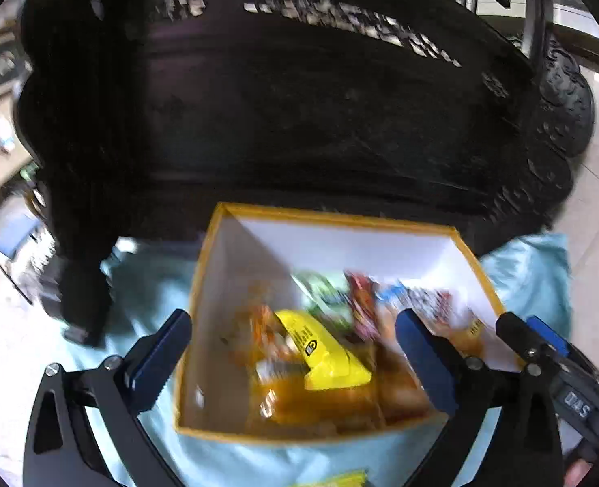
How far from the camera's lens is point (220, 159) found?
0.290m

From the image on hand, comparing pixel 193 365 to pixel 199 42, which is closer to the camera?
pixel 193 365

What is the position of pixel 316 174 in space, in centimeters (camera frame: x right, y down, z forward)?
(2.3, -9.1, 31.8)

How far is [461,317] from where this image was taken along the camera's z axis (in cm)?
28.0

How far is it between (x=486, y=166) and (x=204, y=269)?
447 millimetres

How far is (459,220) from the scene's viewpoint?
384mm

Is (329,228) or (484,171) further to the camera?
(484,171)

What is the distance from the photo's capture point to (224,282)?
324 millimetres

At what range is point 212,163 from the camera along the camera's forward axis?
0.292m

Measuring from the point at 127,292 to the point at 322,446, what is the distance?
0.303 meters

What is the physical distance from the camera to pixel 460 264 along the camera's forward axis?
0.958 feet

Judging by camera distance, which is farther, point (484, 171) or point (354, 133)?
point (484, 171)

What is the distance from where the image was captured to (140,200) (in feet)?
0.960

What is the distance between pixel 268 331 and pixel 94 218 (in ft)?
0.807

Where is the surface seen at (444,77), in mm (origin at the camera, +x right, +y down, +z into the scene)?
(191, -214, 229)

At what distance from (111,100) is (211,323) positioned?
293mm

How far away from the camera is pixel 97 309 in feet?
0.738

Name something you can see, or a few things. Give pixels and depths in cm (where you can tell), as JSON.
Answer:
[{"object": "open yellow box", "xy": [207, 290]}, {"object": "yellow snack bar", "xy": [321, 353]}, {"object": "dark carved cabinet", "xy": [293, 115], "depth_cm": 26.3}]
